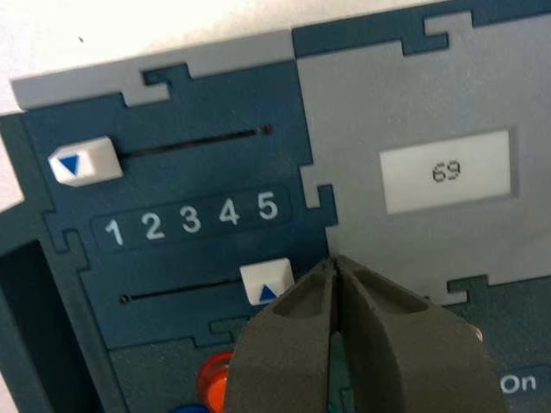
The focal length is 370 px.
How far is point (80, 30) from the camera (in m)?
0.14
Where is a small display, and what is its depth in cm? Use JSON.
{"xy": [445, 172], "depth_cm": 14.1}
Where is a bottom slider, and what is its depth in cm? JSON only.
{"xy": [267, 283], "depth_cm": 14.6}
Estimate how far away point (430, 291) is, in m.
0.15
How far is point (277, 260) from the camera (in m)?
0.15
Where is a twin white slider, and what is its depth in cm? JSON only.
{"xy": [84, 162], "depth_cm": 12.1}
